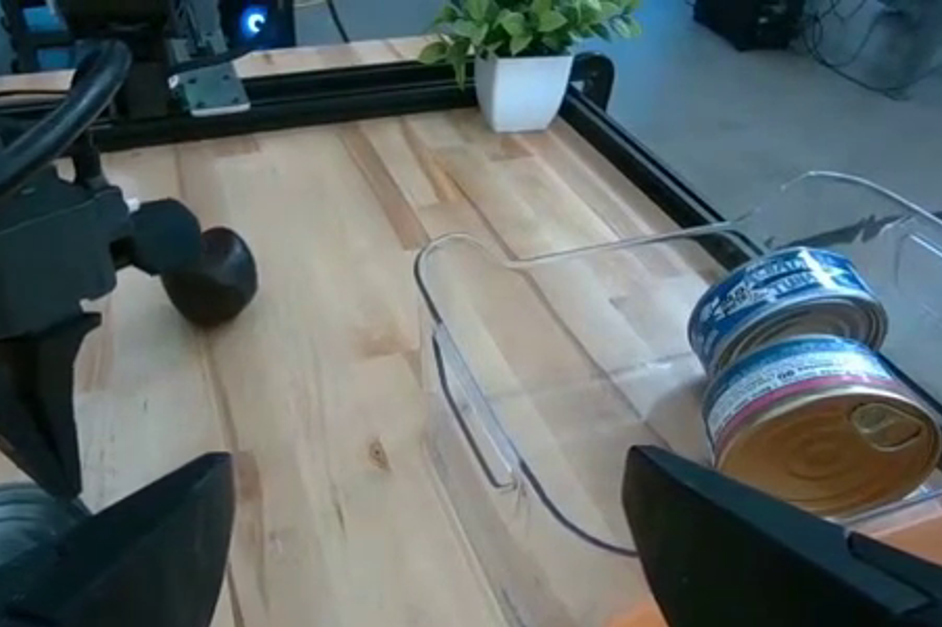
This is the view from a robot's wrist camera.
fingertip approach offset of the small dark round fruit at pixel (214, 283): 28.2 cm.
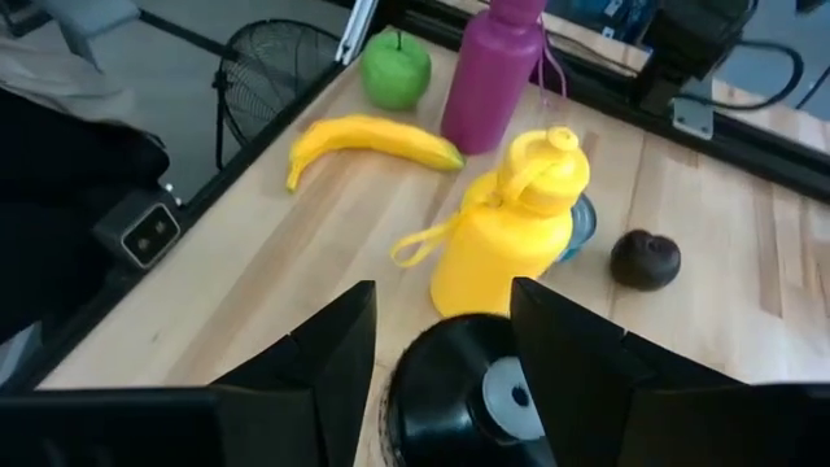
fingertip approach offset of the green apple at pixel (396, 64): 38.0 cm.
